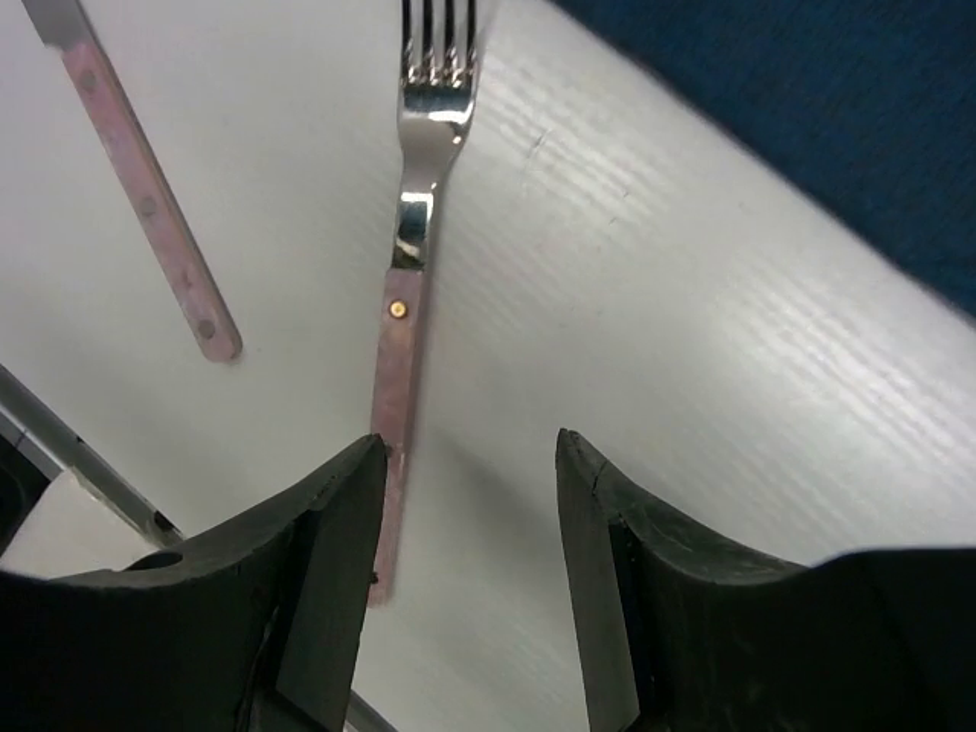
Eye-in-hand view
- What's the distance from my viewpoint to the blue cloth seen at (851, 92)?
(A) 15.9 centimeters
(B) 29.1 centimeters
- (A)
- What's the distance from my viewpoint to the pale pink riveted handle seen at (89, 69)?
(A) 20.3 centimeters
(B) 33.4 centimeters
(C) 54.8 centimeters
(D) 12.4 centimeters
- (A)
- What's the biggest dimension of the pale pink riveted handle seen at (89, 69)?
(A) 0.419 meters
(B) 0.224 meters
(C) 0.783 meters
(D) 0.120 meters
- (D)
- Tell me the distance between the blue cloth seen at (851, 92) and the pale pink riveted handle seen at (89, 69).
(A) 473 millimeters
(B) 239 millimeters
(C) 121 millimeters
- (B)
